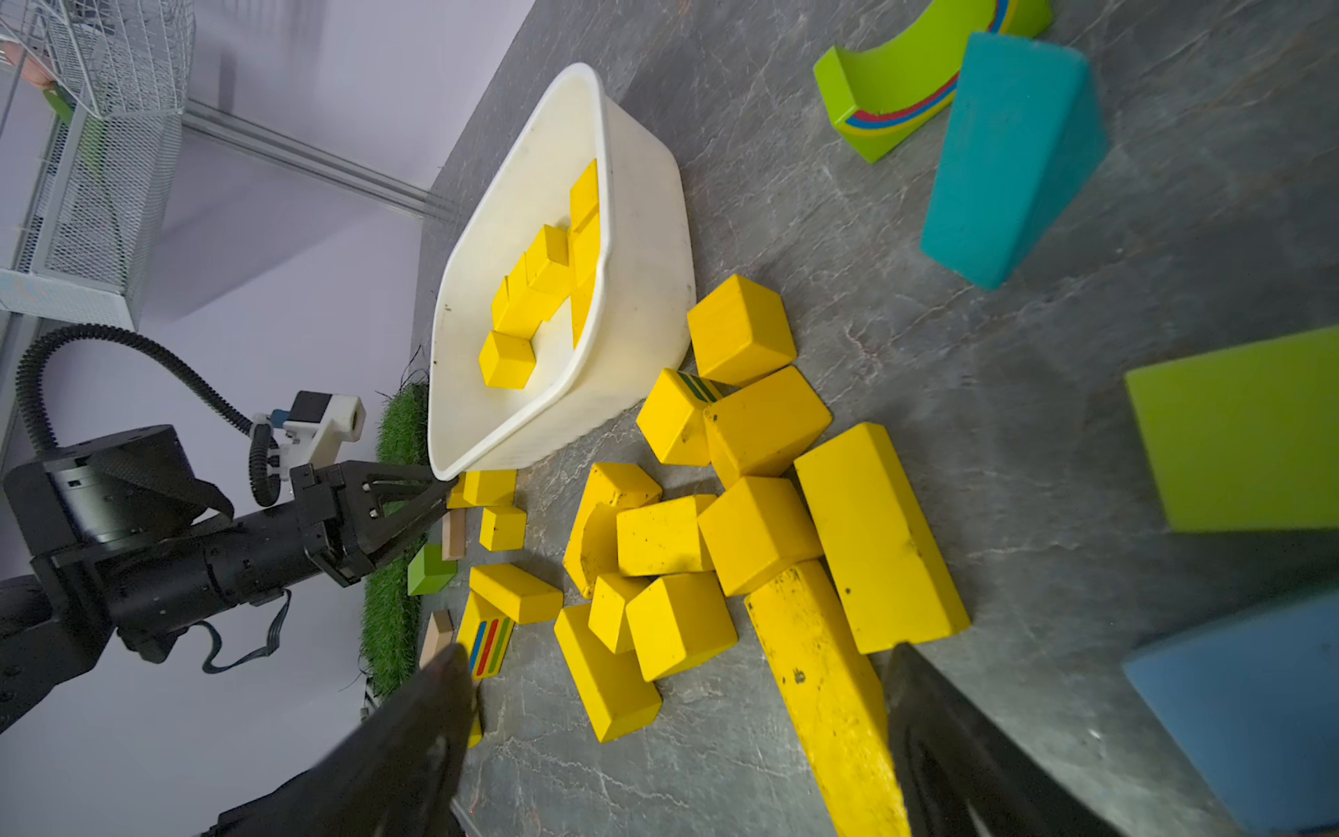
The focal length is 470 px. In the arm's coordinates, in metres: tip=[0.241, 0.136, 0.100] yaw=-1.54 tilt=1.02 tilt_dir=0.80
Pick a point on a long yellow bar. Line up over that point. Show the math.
Long yellow bar: at (819, 674)
Where the gripper would land: (861, 621)
Gap right in the image ≈ -0.016 m
Gap up in the image ≈ -0.019 m
Image right, in the arm's axes = (cos(yaw), sin(yaw)) = (cos(-1.54), sin(-1.54)) = (0.031, -1.000)
Image up, in the arm's axes = (-sin(yaw), cos(yaw)) = (1.000, 0.031)
Move = gap right × image right + gap up × image up = -0.016 × (0.031, -1.000) + (-0.019) × (1.000, 0.031) = (-0.019, 0.015) m
New position = tip + move = (0.241, 0.136) + (-0.019, 0.015) = (0.222, 0.151) m
Distance to move = √((-0.019)² + 0.015²) = 0.024 m
Lined up before moving (within 0.02 m)? 0.024 ≥ 0.02, so no
